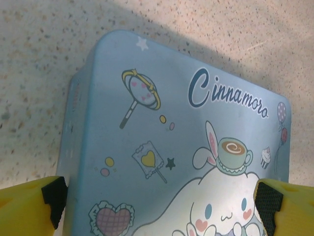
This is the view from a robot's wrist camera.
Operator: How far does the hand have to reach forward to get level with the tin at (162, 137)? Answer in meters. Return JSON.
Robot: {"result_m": 0.009}
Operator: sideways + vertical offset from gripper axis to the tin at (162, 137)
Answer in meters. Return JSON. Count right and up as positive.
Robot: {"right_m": 0.001, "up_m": 0.023}
